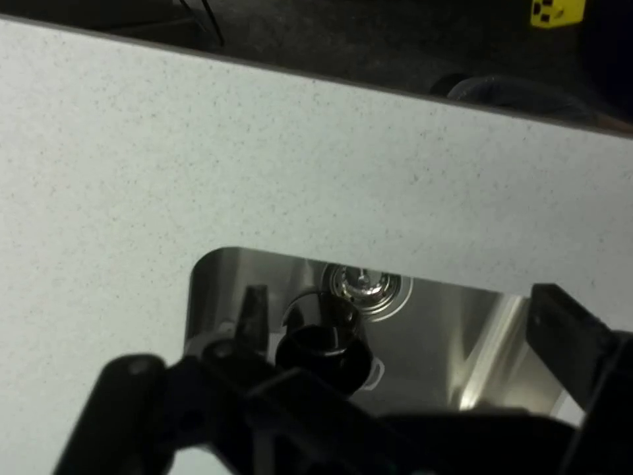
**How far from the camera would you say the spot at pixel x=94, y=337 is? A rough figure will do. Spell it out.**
Forty-seven centimetres

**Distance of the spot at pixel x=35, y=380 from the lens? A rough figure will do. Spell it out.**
Forty-nine centimetres

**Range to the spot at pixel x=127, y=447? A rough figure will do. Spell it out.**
Eight centimetres

